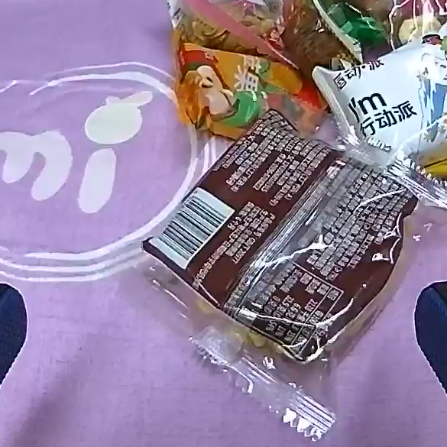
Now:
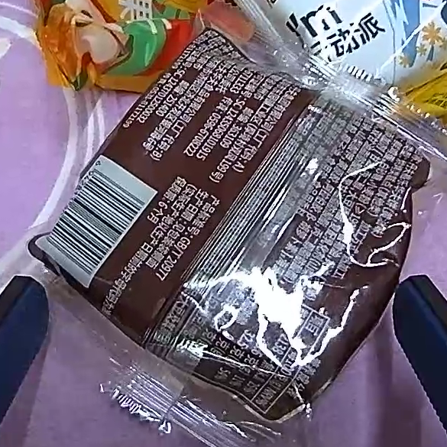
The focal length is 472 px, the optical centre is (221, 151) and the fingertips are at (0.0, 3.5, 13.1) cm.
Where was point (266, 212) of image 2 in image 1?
[304, 225]
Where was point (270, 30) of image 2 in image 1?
[337, 107]
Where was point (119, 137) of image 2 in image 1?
[210, 176]
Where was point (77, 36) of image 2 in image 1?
[202, 94]
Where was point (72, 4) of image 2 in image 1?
[201, 72]
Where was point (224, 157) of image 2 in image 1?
[279, 190]
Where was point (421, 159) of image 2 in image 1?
[411, 196]
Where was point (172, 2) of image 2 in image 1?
[273, 81]
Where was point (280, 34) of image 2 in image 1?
[343, 110]
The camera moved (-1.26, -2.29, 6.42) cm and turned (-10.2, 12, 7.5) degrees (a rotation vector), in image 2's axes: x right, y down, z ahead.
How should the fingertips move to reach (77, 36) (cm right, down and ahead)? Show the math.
Match in image 1: (202, 94)
Lens distortion: too large to triangulate
Depth ≈ 13.7 cm
Right of the camera ≈ -4.4 cm
Down from the camera ≈ -3.5 cm
Offset = (right, down, depth) − fingertips = (-4.4, -3.5, 13.7) − (0.0, 3.5, 13.1) = (-4.4, -7.0, 0.6) cm
Would closing now pinch that exact spot? no
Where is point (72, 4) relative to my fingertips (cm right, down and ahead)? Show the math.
Match in image 1: (201, 72)
Lens distortion: too large to triangulate
Depth ≈ 13.9 cm
Right of the camera ≈ -4.7 cm
Down from the camera ≈ -4.7 cm
Offset = (right, down, depth) − fingertips = (-4.7, -4.7, 13.9) − (0.0, 3.5, 13.1) = (-4.7, -8.2, 0.8) cm
Would closing now pinch that exact spot? no
